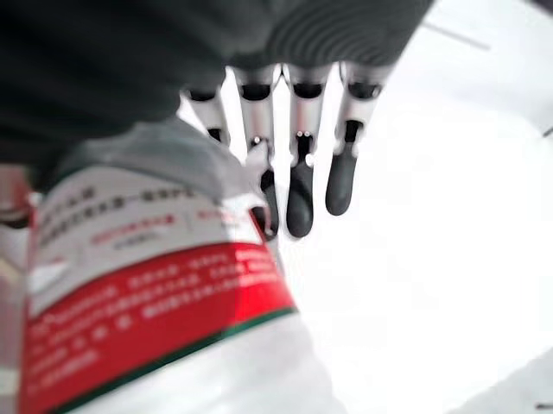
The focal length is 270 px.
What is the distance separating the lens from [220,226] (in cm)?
8.3

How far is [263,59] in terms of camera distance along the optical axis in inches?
3.06

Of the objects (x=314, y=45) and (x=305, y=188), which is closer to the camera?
(x=314, y=45)

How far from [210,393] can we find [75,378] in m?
0.030

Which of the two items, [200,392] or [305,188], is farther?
[305,188]

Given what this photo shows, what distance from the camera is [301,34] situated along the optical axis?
0.065 metres

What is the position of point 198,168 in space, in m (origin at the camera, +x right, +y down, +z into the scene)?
(-0.021, -0.017, 0.089)

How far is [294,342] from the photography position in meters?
0.078

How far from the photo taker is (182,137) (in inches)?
3.66

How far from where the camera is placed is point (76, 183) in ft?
0.266

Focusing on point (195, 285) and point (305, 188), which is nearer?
point (195, 285)

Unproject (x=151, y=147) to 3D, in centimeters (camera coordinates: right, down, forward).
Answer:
(-3.5, -2.3, 8.7)

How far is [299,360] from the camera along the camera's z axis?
0.250ft

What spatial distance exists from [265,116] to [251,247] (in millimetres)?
59

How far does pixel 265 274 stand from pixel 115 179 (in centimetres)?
5.4

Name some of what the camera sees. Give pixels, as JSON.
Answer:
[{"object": "red label", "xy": [146, 302]}]

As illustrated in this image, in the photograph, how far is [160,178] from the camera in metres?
0.084

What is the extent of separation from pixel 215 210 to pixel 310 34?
5.3 centimetres
